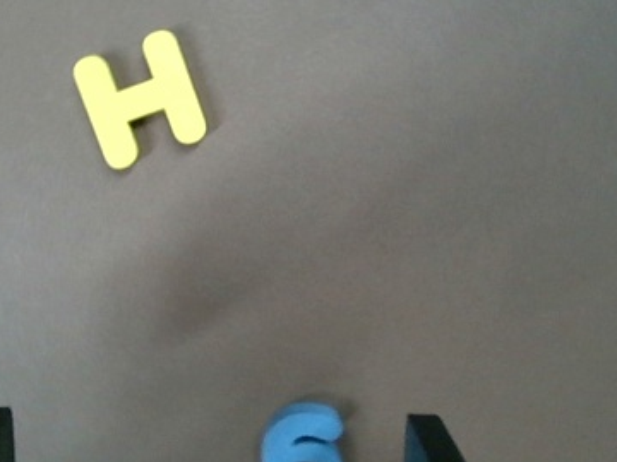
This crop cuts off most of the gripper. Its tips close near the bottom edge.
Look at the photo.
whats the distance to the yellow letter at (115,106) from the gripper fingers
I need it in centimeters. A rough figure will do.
9 centimeters

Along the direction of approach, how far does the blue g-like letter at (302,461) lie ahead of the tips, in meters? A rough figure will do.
0.03 meters

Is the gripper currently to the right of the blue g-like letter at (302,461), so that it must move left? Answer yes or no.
no

